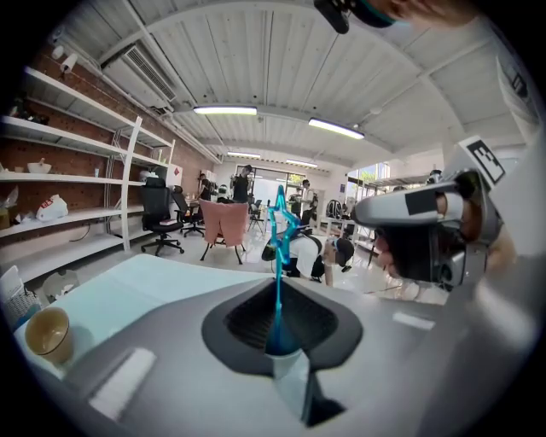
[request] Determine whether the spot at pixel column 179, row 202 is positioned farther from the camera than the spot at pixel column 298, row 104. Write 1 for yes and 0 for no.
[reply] 1
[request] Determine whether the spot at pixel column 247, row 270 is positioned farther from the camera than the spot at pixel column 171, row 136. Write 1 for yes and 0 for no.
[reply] 0
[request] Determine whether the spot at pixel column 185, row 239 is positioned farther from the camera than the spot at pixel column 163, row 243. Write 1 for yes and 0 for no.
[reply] 1
